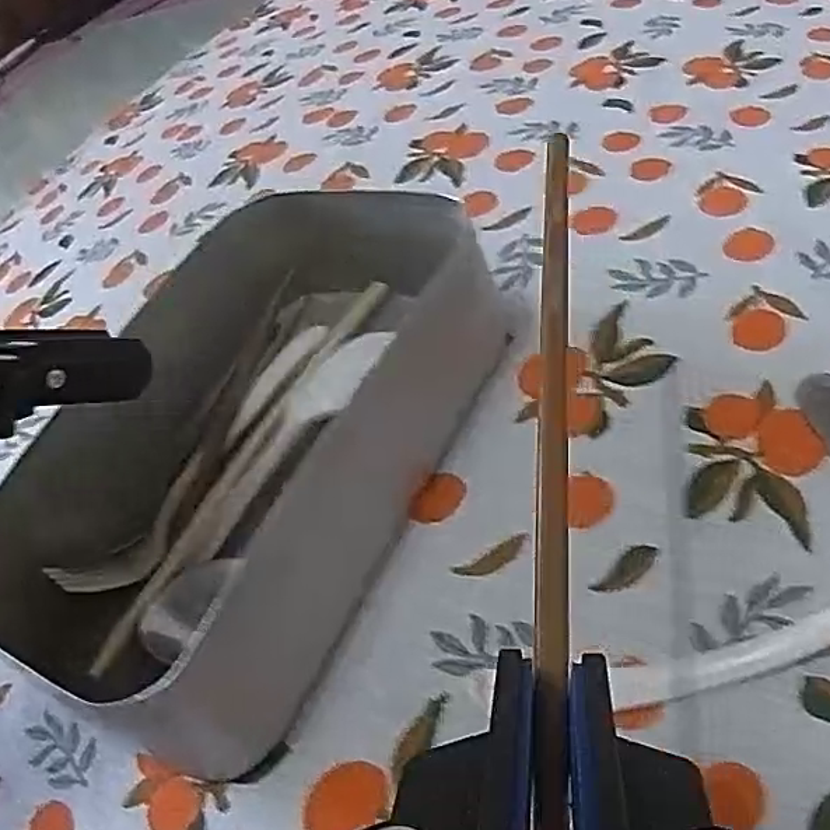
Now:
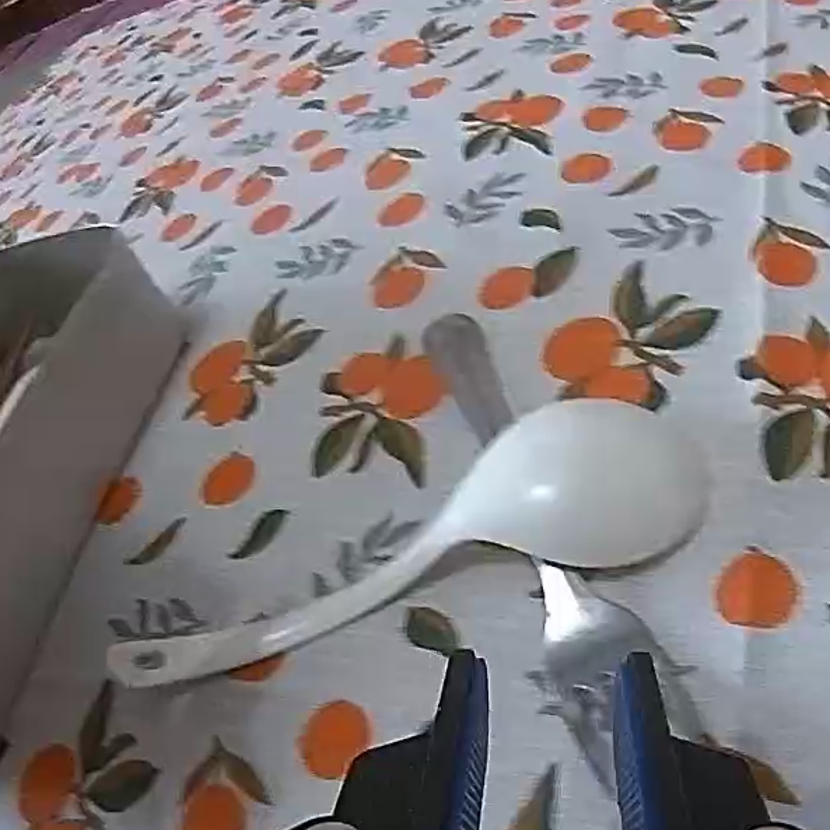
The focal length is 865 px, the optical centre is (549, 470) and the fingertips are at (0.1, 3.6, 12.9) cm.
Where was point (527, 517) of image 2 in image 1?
out of view
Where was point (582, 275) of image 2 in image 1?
out of view
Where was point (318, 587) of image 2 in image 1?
[700, 638]
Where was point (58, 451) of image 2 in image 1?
[390, 434]
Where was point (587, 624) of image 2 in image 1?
out of view
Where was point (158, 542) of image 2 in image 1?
[495, 555]
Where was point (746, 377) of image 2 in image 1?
out of view
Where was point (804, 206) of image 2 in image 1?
out of view
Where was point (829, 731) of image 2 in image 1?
out of view
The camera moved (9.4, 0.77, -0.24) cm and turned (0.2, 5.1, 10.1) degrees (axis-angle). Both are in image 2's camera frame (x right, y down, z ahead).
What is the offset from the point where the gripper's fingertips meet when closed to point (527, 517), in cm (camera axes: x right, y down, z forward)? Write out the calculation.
In image 1: out of view, so can't triangulate
Depth by eye ≈ 21.6 cm
Right of the camera = (x - centre x) * depth / focal length = (527 - 549) * 21.6 / 865 = -0.5 cm
Down from the camera = (y - centre y) * depth / focal length = (517 - 470) * 21.6 / 865 = 1.2 cm
Offset = (right, down, depth) - fingertips = (-0.5, 1.2, 21.6) - (0.1, 3.6, 12.9) = (-0.6, -2.4, 8.7) cm
Between the fingers? no
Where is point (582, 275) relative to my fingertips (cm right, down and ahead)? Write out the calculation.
In image 1: out of view, so can't triangulate
Depth by eye ≈ 29.0 cm
Right of the camera ≈ 1.1 cm
Down from the camera ≈ -6.7 cm
Offset = (right, down, depth) - fingertips = (1.1, -6.7, 29.0) - (0.1, 3.6, 12.9) = (1.0, -10.3, 16.1) cm
Between the fingers? no
